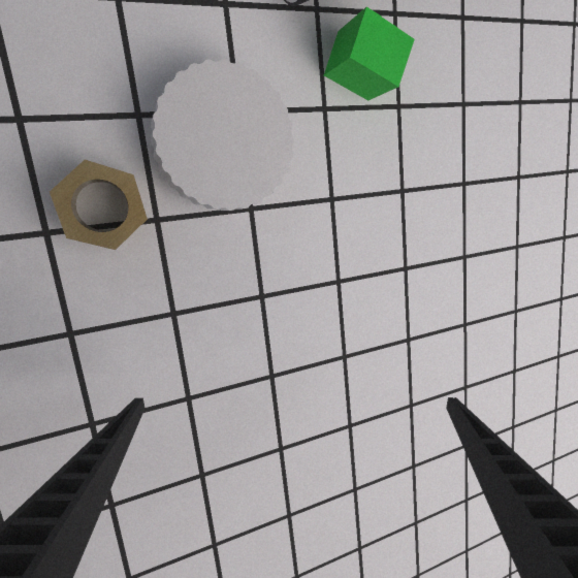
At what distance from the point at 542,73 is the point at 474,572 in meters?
0.293

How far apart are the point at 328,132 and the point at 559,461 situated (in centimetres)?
26.2

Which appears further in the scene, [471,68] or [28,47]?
[471,68]

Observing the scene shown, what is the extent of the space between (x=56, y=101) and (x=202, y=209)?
0.058m

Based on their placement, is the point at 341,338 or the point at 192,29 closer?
the point at 192,29

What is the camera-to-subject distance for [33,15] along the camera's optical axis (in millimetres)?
128

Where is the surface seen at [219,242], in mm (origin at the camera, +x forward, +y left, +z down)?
(162, 28, -19)

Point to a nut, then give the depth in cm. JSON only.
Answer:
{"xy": [69, 197], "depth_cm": 12.8}

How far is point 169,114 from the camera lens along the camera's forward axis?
0.134 metres

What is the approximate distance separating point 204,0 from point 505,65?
0.145 metres

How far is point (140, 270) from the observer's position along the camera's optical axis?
0.153 metres

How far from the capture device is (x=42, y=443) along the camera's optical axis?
0.151m

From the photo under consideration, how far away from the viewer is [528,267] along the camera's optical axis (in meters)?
0.228

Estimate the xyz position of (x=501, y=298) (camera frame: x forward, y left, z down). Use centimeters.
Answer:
(22.4, -11.7, 0.5)

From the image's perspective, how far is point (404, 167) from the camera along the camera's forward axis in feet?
0.614

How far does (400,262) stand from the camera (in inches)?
7.70

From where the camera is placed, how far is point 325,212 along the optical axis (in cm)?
17.7

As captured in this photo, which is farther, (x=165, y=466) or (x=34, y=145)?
(x=165, y=466)

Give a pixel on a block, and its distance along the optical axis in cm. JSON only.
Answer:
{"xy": [368, 55], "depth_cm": 14.8}

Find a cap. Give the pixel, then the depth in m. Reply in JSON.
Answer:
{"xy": [222, 135], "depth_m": 0.142}
